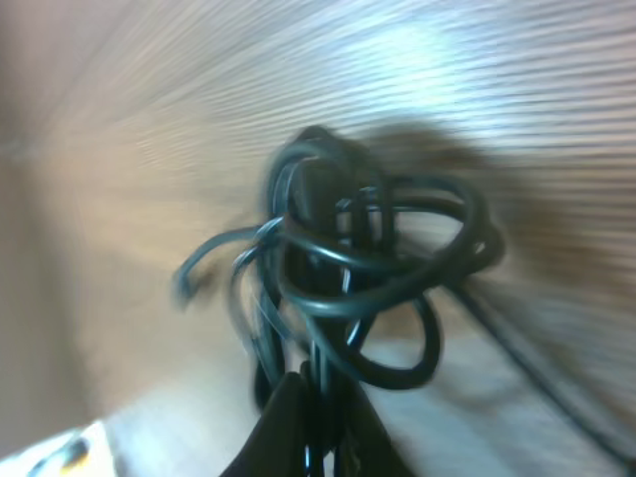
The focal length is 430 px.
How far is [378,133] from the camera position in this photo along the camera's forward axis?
117 millimetres

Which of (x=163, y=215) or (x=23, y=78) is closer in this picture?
(x=163, y=215)

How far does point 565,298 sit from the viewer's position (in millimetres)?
90

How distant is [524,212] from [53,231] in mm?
637

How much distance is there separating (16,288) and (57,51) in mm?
530

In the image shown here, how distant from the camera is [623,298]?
82 mm

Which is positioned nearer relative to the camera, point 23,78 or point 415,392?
point 415,392

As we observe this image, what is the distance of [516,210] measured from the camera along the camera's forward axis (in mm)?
93

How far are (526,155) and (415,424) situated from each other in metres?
0.091

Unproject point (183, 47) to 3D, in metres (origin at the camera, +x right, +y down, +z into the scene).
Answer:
(-0.058, -0.083, 0.185)

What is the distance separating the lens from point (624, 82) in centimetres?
7.3

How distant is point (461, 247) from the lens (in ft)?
0.273

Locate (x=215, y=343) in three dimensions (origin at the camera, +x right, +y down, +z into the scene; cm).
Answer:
(-5.8, 6.0, 24.5)

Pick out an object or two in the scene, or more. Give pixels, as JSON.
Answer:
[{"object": "cables", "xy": [361, 245]}]

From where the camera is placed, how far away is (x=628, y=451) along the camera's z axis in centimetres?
8.8

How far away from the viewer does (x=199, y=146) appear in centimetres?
19.7

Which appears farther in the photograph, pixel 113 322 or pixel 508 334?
pixel 113 322

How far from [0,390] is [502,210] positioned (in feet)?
2.871
